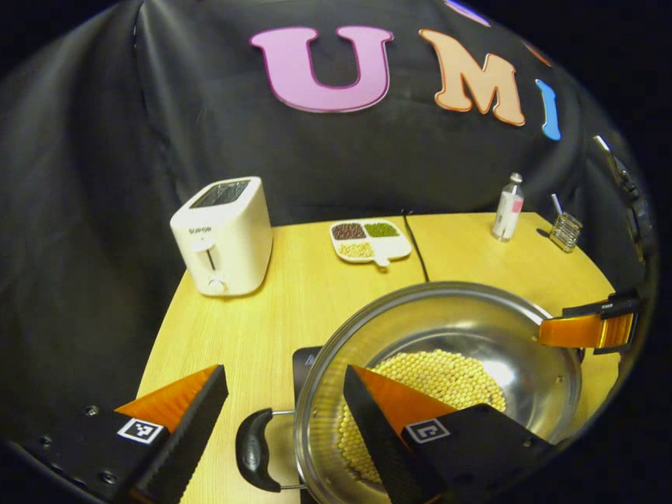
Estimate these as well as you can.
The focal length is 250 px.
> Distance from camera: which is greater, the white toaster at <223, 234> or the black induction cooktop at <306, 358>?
the white toaster
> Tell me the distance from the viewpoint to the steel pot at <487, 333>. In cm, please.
21.4 centimetres
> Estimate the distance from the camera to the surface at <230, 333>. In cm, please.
31.2 centimetres
